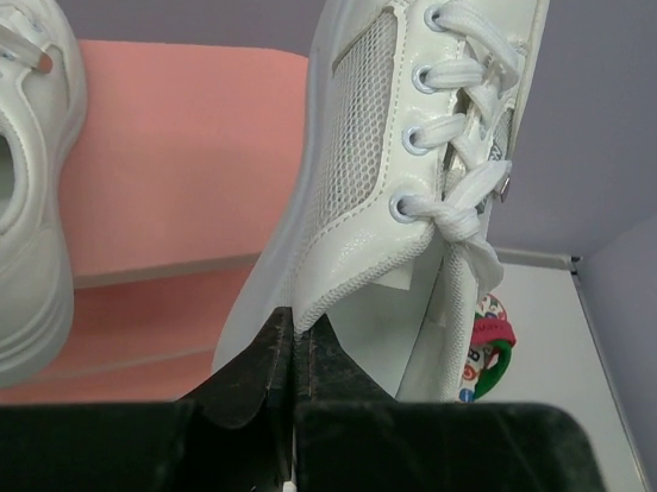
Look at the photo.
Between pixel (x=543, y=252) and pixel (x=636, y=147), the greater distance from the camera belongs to pixel (x=543, y=252).
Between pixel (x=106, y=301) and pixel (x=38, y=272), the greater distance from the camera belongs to pixel (x=106, y=301).
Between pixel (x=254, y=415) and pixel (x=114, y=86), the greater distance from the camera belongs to pixel (x=114, y=86).
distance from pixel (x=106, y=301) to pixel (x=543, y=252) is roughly 76.9 cm
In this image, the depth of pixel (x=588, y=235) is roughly 84.0 cm.
